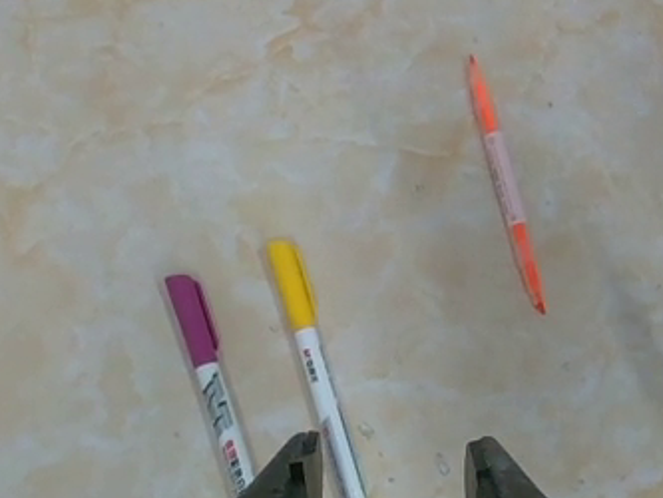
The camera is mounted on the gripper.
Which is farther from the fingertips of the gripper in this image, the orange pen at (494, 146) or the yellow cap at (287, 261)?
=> orange pen
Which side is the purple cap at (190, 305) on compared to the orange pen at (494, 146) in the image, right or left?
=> left
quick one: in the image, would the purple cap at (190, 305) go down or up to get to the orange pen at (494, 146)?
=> up
